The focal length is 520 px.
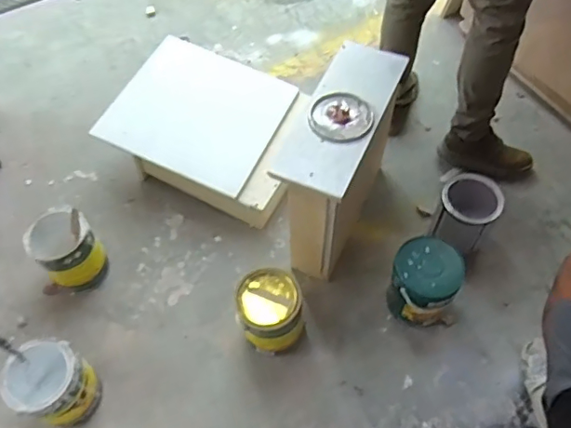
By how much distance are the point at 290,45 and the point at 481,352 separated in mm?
1346

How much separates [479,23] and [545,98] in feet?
1.964

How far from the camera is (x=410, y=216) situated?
1.636m

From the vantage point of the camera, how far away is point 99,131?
156.7cm

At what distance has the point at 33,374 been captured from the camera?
1.218m

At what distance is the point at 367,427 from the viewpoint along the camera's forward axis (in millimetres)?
1318

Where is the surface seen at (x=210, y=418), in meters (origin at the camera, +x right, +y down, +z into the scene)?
(-0.193, 0.527, 1.343)

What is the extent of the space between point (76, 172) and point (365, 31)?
126.1cm

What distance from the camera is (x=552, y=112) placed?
5.798 feet

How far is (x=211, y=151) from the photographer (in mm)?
1643

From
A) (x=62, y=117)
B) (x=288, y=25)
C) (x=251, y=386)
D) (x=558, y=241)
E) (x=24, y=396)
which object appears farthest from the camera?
(x=288, y=25)

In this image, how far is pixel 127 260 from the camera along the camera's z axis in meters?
1.576

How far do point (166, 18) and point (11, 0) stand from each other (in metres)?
0.701

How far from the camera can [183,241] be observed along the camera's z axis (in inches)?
63.40

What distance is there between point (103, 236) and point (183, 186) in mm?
291

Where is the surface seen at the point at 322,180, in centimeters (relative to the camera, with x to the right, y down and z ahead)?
(8.5, -7.8, 119.7)

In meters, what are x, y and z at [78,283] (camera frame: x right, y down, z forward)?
(-0.578, 0.194, 1.452)

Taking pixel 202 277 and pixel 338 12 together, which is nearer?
pixel 202 277

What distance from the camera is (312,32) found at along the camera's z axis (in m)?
2.108

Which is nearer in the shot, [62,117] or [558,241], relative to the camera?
[558,241]

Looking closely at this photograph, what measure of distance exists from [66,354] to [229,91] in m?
0.907

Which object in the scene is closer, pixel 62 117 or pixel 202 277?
pixel 202 277

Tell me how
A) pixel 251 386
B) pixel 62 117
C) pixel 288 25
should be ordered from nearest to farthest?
pixel 251 386 < pixel 62 117 < pixel 288 25
